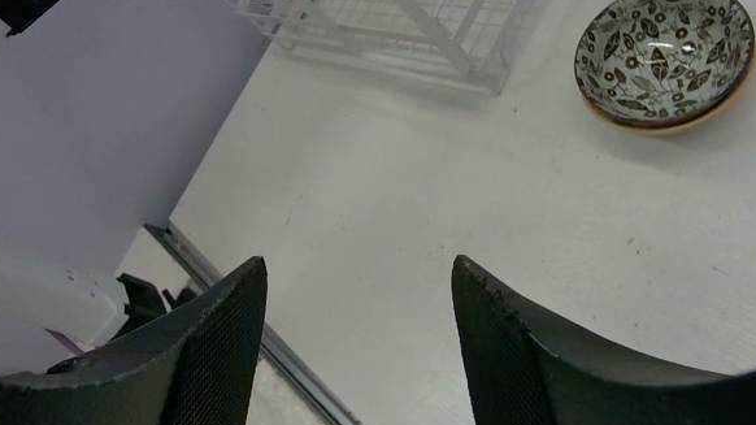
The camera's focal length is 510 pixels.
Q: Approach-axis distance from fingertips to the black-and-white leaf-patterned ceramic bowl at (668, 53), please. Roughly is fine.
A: 27 centimetres
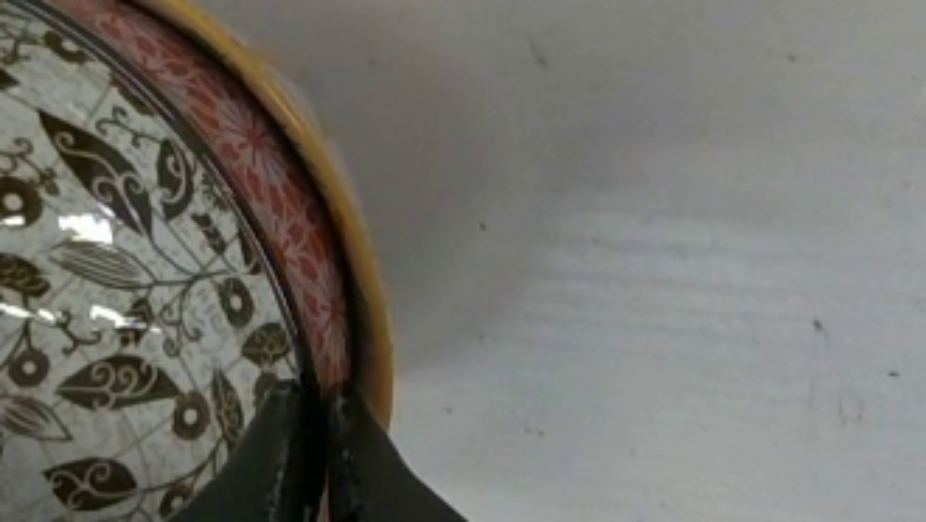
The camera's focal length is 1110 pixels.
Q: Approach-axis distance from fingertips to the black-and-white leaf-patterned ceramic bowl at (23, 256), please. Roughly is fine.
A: 5 centimetres
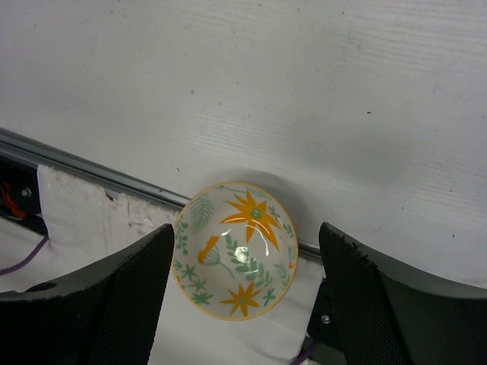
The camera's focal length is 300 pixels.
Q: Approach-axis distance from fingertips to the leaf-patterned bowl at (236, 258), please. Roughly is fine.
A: 6 centimetres
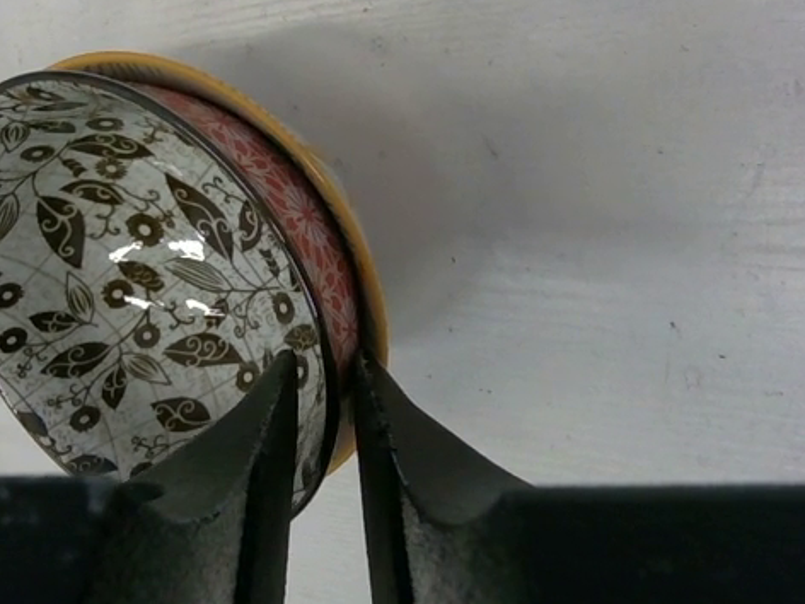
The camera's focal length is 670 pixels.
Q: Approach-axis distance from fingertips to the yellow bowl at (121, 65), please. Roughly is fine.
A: 4 centimetres
